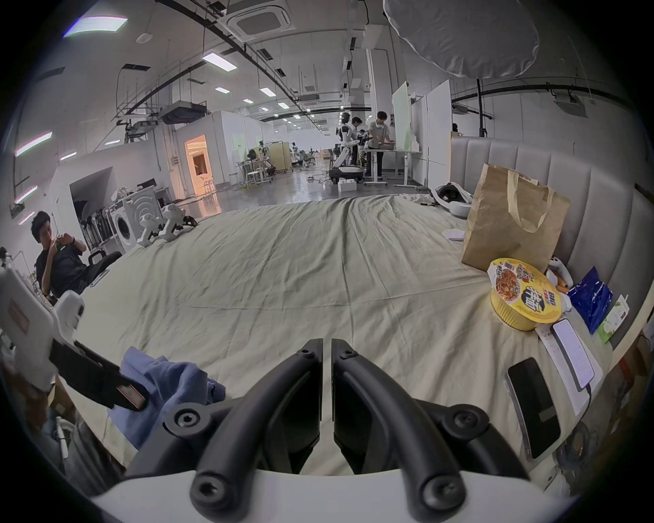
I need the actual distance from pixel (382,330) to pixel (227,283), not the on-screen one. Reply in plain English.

Pixel (382,330) and pixel (227,283) are 35.6 cm apart.

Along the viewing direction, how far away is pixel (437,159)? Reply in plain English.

The estimated depth of pixel (437,159) from the camera is 241.0 cm.

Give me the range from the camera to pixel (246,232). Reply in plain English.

The depth of pixel (246,232) is 69.0 cm.

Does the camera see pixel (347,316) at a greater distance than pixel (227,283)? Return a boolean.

false

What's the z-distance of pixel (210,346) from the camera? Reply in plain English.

The camera sees pixel (210,346) at a depth of 27.3 cm.

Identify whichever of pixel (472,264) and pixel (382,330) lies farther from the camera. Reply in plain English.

Out of pixel (472,264) and pixel (382,330), the one further from the camera is pixel (472,264).

